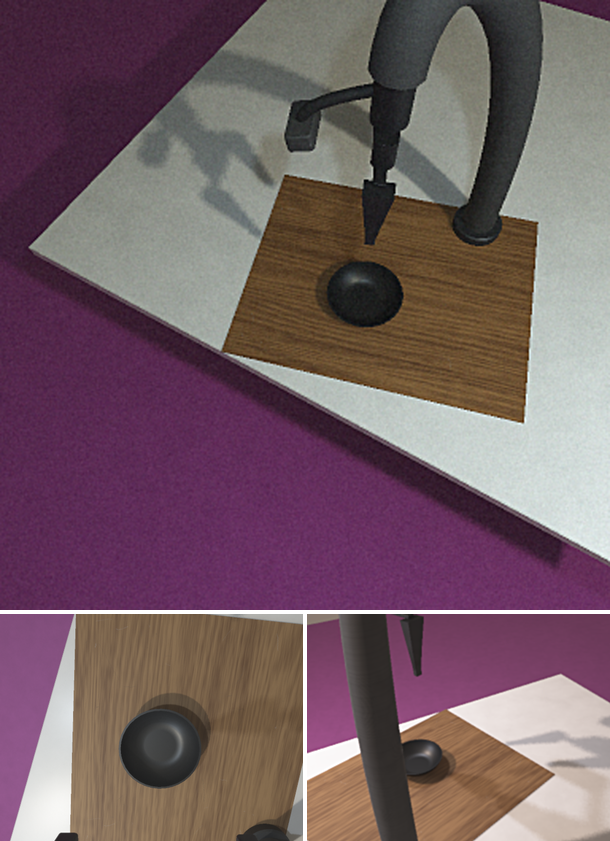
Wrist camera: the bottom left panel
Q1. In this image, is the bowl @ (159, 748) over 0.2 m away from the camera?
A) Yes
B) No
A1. A) Yes

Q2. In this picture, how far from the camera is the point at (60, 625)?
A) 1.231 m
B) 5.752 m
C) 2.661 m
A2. A) 1.231 m

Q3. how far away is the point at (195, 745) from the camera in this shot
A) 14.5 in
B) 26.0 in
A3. A) 14.5 in

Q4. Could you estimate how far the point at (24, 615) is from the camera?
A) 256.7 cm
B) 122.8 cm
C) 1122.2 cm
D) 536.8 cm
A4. B) 122.8 cm

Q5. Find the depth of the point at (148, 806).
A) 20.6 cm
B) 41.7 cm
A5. B) 41.7 cm

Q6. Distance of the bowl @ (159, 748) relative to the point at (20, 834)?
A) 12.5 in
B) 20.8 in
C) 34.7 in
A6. A) 12.5 in

